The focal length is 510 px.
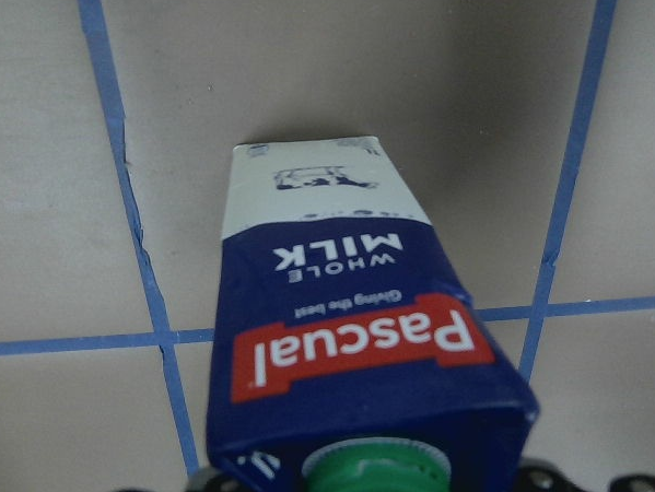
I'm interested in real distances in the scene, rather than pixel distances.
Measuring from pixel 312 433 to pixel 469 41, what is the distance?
0.209 meters

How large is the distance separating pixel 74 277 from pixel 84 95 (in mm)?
104

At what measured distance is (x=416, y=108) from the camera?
0.255 meters

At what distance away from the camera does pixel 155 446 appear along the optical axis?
35.5 cm

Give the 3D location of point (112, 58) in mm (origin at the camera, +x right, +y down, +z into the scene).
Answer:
(-98, -86, 231)

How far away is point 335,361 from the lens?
10.8cm

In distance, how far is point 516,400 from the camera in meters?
0.101

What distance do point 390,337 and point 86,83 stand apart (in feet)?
0.657

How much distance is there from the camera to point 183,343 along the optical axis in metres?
0.314

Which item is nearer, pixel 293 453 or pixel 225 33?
pixel 293 453

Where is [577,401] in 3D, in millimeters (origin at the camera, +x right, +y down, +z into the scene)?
(182, 113, 370)

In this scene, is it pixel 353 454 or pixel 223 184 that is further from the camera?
pixel 223 184

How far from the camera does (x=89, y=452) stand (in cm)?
35.3

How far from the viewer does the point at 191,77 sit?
0.238m

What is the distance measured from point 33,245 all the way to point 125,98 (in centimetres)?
9.9

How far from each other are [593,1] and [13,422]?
41.6 cm

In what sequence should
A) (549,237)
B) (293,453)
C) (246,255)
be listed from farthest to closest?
(549,237)
(246,255)
(293,453)

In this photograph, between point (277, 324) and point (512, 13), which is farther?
point (512, 13)

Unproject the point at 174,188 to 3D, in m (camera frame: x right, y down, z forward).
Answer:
(-0.080, -0.030, 0.264)

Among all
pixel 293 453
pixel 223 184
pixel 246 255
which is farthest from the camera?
pixel 223 184

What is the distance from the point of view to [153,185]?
26.3cm

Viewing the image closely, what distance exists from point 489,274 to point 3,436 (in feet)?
1.105

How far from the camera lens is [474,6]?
0.234 meters
